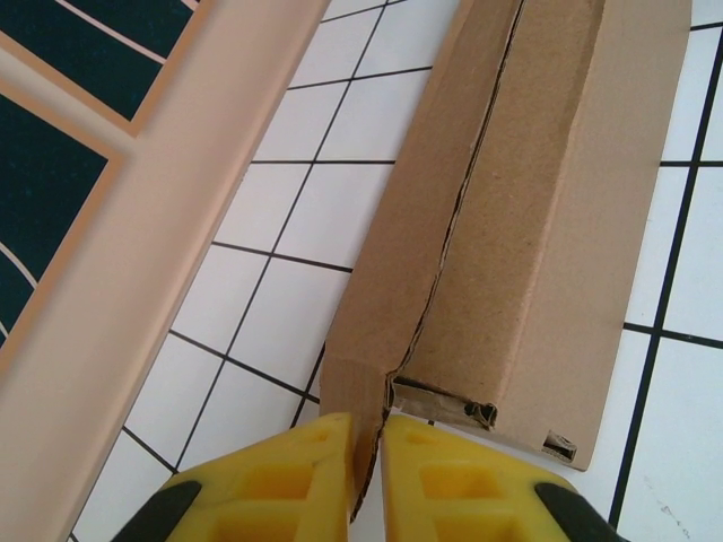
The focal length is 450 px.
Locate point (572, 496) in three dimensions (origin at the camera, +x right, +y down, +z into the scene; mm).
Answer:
(30, 31, 62)

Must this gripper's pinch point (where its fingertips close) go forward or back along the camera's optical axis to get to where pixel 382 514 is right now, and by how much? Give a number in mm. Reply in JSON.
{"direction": "forward", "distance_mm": 167}

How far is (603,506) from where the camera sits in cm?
20.7

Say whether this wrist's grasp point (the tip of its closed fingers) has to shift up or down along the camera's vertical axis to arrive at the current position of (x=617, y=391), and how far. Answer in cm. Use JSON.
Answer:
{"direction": "down", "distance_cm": 2.5}

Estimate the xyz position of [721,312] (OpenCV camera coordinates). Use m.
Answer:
(0.174, 0.019, 0.212)

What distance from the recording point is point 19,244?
37.9cm

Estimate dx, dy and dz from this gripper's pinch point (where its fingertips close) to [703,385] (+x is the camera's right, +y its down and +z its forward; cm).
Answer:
(15.8, 1.8, 11.1)

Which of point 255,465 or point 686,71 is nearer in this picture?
point 255,465

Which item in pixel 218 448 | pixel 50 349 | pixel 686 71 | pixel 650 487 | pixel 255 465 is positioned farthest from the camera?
pixel 50 349

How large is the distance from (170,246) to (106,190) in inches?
3.31

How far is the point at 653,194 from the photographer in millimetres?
251

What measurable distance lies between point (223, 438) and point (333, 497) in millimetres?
325

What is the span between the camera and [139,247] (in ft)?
1.491

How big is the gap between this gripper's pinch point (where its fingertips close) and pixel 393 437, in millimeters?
16

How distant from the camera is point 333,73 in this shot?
1.559 ft

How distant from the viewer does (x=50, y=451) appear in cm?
41.9

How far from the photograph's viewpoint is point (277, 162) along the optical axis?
46.6cm

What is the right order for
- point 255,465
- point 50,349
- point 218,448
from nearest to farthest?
1. point 255,465
2. point 218,448
3. point 50,349

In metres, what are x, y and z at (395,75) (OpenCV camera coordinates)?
(0.034, -0.187, 0.418)

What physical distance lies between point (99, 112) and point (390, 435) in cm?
44.8

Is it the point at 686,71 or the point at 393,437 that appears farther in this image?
the point at 686,71

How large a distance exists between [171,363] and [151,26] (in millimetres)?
328

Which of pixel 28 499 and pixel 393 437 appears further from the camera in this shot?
pixel 28 499

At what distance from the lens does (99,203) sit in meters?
0.421

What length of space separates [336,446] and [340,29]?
1.733 feet

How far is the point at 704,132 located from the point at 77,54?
0.478 m

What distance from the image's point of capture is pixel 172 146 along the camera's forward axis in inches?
18.28
